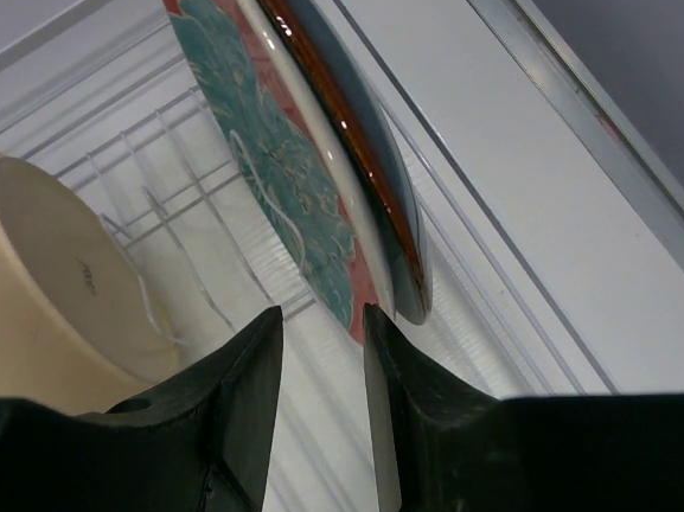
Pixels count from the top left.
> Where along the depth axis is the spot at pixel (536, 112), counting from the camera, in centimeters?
34.5 cm
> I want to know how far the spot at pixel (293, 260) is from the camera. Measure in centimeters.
33.8 cm
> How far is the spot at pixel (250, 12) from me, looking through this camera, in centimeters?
12.4 cm
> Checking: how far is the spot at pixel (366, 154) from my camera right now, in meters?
0.132 m
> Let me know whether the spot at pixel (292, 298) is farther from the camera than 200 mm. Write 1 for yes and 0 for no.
1
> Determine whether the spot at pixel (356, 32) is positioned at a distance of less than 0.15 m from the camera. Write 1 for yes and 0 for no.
0
